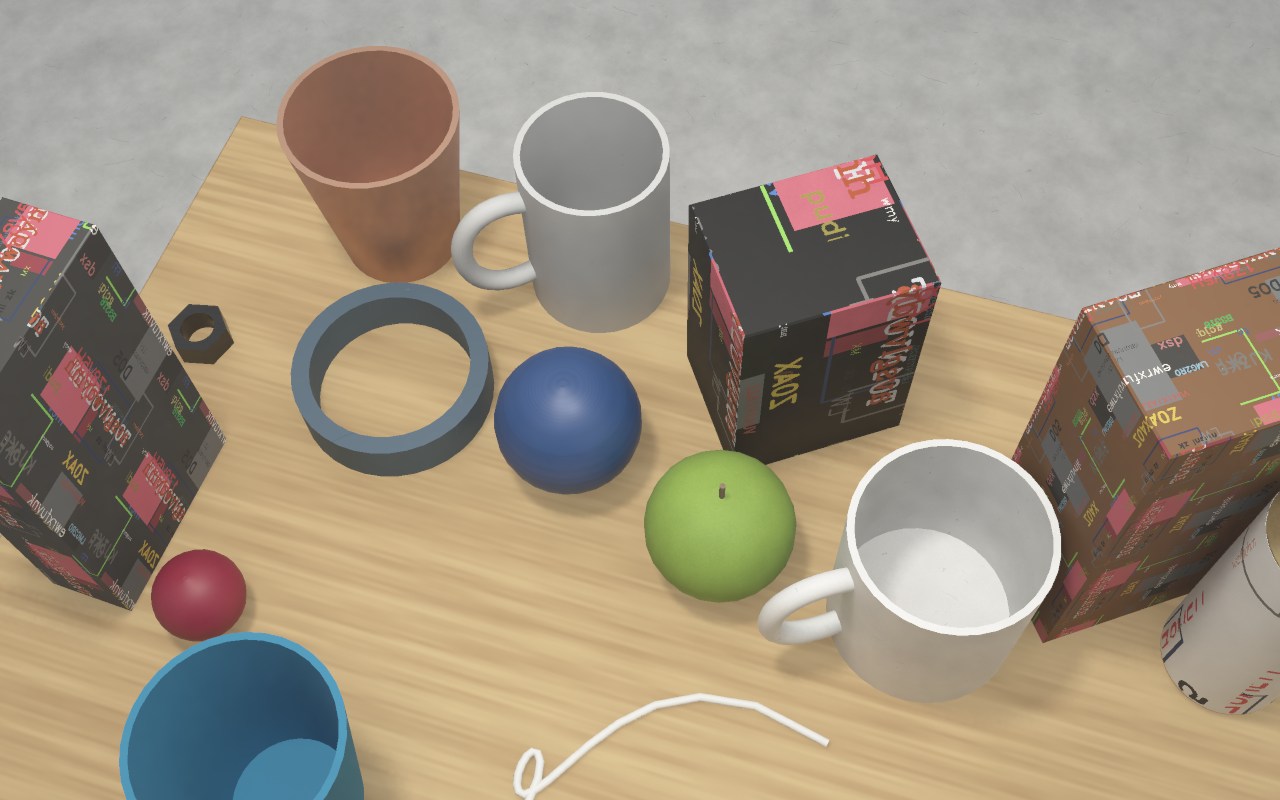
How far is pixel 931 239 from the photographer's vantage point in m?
1.592

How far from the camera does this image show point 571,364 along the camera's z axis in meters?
0.615

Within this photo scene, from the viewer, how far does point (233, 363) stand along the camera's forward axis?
695 millimetres

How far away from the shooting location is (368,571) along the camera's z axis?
2.100 ft

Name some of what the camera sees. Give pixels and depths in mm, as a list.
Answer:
- nut [195,322]: 699 mm

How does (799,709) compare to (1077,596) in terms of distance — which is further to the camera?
(799,709)

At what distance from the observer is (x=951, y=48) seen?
172.7 cm

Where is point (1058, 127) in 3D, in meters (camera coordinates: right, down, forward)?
(0.493, -0.321, 1.665)

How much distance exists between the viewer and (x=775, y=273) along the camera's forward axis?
565mm

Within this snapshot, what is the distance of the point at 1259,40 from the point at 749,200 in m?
1.389

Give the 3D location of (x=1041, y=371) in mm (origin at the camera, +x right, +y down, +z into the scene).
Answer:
(194, -14, 682)

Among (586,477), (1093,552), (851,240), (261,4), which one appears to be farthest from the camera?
(261,4)

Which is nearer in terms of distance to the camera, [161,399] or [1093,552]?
[1093,552]

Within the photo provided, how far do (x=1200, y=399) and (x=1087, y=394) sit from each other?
4.4 centimetres

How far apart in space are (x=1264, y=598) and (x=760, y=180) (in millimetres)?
1175

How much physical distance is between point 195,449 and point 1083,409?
0.389 meters

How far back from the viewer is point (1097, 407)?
497 millimetres

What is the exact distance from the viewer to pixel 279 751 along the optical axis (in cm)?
59.7
